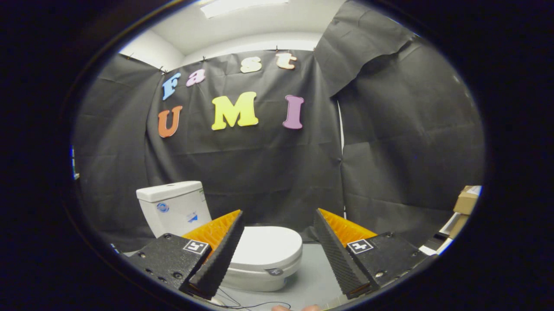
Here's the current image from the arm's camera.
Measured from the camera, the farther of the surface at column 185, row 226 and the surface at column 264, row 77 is the surface at column 264, row 77.
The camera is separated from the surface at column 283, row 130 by 41.9in.
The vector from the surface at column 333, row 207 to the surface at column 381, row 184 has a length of 22.4in.
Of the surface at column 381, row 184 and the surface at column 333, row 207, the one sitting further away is the surface at column 333, row 207.
